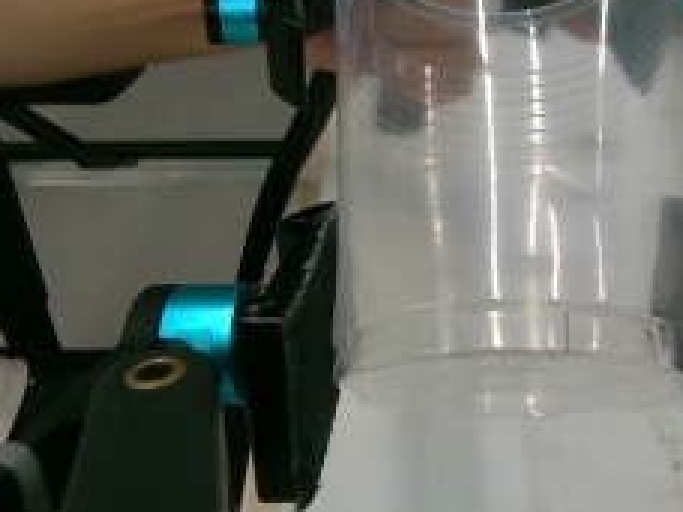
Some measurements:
Query: Give me the depth of the cup @ [513, 163].
Result: 0.076 meters
Query: How far apart, point to point, are the cup @ [513, 163] and the spot at pixel [387, 378]?
Result: 0.032 meters
Query: How far does the spot at pixel [46, 31] lie from the point of view of this shot?
Result: 0.370 meters
Query: What's the distance to the spot at pixel [115, 166] from the camera position?
Result: 1.506 meters
